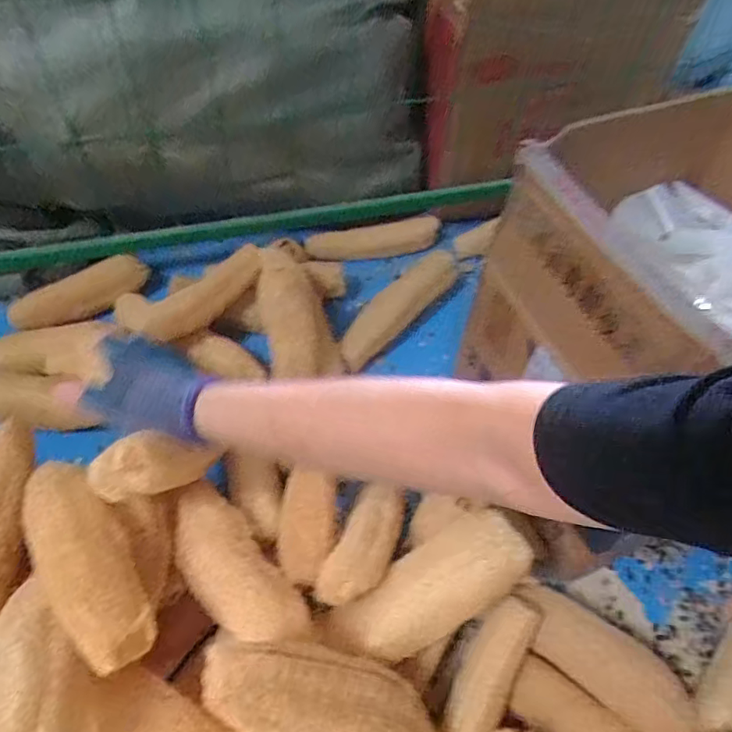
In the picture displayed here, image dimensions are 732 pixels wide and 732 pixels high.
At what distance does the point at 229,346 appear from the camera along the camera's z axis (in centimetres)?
81.9

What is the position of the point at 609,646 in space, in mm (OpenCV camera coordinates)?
(253, 292, 579)

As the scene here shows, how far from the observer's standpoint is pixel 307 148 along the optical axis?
883 mm

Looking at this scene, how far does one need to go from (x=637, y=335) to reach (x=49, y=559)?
0.509 metres

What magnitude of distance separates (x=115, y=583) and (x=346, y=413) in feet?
0.857

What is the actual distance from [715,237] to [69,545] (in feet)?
2.213

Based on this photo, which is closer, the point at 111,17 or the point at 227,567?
the point at 227,567

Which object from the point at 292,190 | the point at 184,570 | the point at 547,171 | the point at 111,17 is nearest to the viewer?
the point at 547,171

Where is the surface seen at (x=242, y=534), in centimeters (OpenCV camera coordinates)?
(-12.5, 17.1, 56.4)

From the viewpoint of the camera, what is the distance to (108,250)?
911mm

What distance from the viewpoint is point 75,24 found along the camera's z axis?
2.133 ft

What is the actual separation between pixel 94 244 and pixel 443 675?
806 millimetres

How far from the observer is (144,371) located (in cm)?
44.4

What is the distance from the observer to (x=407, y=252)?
1.058 metres

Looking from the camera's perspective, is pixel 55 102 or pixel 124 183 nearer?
pixel 55 102

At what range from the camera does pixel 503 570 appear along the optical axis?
51.2 cm

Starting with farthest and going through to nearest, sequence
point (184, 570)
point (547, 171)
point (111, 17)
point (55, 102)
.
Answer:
point (55, 102) > point (111, 17) > point (184, 570) > point (547, 171)

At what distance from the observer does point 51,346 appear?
777 mm

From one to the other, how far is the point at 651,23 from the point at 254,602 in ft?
3.233

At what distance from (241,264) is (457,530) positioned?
1.635ft

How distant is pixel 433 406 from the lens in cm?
34.5

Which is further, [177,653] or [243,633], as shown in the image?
[177,653]

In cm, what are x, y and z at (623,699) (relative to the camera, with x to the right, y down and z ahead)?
(26.0, 33.7, 56.2)
